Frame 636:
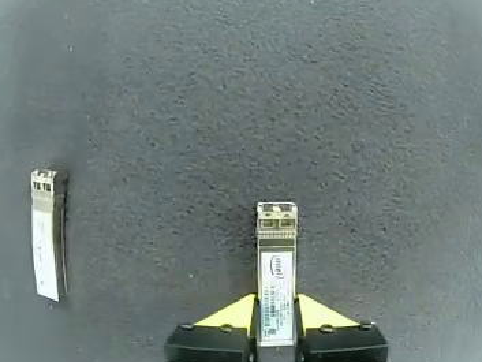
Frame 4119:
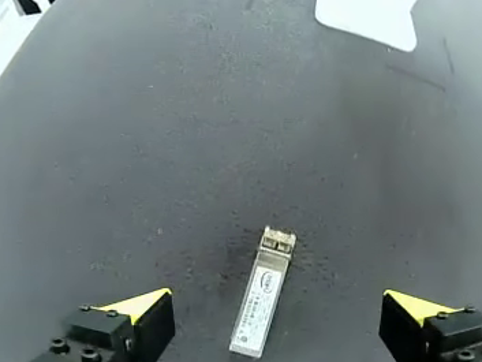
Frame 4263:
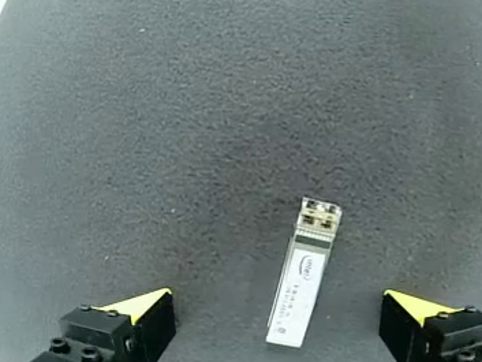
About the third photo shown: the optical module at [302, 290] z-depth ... 97 mm.
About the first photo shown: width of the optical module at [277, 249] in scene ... 14 mm.
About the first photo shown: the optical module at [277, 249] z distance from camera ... 101 mm.
